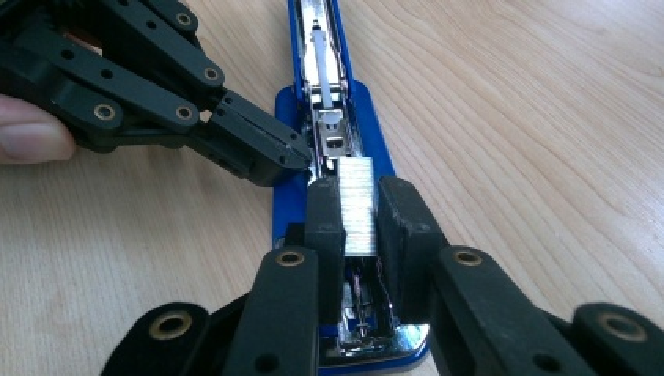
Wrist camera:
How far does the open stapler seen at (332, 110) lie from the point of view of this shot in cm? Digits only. 13.9
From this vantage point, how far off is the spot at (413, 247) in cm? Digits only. 7.2
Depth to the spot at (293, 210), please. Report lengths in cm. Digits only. 13.1
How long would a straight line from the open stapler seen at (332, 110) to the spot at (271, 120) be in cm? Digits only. 2.7
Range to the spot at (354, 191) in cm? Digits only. 9.7
